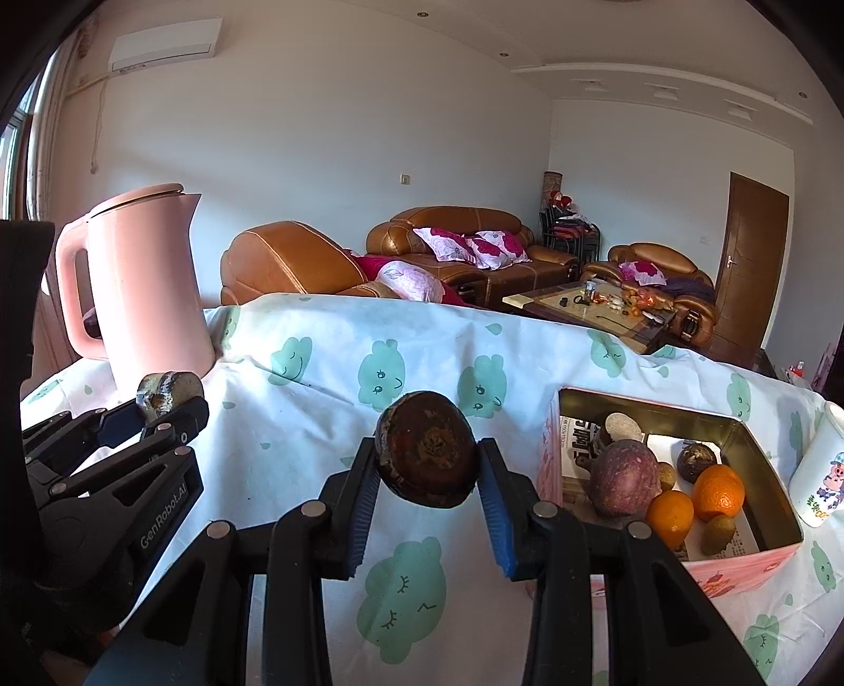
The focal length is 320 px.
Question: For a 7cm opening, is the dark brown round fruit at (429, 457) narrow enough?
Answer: Yes.

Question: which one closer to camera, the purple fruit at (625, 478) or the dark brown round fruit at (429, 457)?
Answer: dark brown round fruit

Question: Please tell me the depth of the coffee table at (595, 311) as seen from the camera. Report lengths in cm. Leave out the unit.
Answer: 158.0

